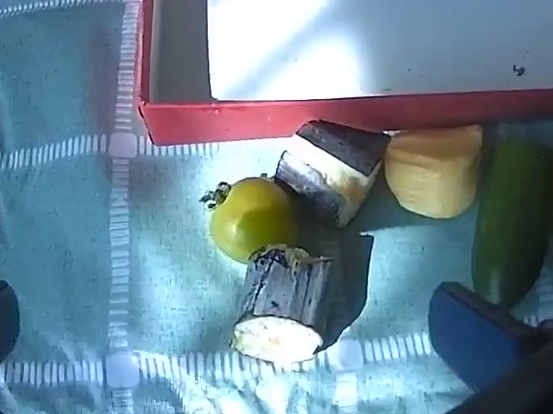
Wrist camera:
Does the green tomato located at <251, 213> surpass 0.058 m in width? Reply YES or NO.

NO

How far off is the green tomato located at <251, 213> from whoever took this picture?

23.9 cm

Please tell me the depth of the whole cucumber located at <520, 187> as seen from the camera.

23.3 cm

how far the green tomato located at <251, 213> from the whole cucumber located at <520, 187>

11.1 cm

